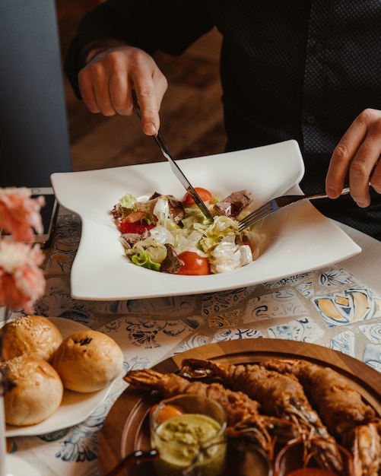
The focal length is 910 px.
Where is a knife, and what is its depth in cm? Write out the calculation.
Location: (174, 166)
Opposite edges: (131, 91), (211, 220)
Size in the image = sqrt((211 - 131)^2 + (220 - 91)^2) = 152 px
True size: about 17.6 cm
Depth = focal length * true size / size in the image = 910 * 17.6 / 152 = 105.4 cm
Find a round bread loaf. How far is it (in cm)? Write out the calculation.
Location: (87, 361)
Opposite edges: (54, 367), (122, 354)
Size in the image = sqrt((122 - 54)^2 + (367 - 354)^2) = 69 px
True size: about 6.0 cm
Depth = focal length * true size / size in the image = 910 * 6.0 / 69 = 79.1 cm
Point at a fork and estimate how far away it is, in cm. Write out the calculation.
Location: (277, 206)
Opposite edges: (238, 224), (348, 187)
Size in the image = sqrt((348 - 238)^2 + (224 - 187)^2) = 116 px
True size: about 12.9 cm
Depth = focal length * true size / size in the image = 910 * 12.9 / 116 = 101.2 cm
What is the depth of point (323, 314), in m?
0.902
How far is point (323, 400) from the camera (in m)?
0.739
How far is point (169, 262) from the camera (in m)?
0.957
